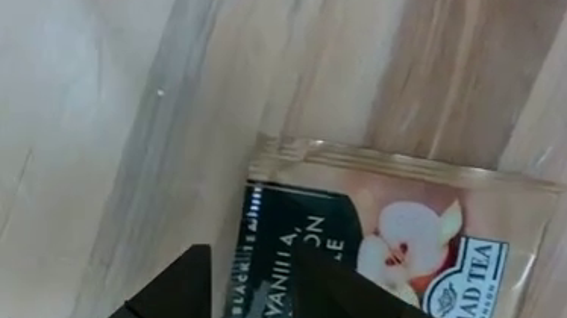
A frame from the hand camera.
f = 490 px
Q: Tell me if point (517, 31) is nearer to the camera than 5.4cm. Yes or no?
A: no
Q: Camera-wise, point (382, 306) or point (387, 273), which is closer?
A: point (382, 306)
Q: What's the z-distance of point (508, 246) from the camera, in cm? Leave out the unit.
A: 13.4
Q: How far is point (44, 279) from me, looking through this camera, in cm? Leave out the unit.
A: 11.2
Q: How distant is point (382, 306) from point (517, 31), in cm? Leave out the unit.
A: 8.5
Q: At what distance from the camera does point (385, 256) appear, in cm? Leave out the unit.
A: 12.6
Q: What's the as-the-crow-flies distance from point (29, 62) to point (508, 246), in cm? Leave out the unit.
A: 12.6
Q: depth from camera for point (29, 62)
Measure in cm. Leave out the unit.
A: 10.6
